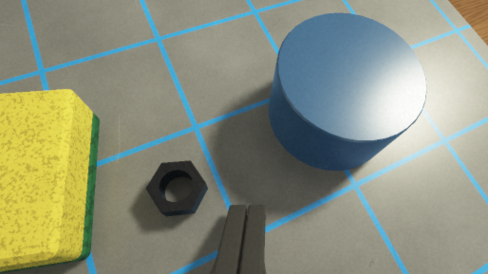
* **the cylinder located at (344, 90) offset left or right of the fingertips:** right 0.037 meters
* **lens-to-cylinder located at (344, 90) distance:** 0.112 meters
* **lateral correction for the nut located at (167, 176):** left 0.032 meters
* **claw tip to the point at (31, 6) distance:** 0.151 meters
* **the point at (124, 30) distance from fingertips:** 0.111 meters
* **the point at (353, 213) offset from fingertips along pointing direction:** 0.007 meters
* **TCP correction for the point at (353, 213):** right 0.045 meters / down 0.005 meters
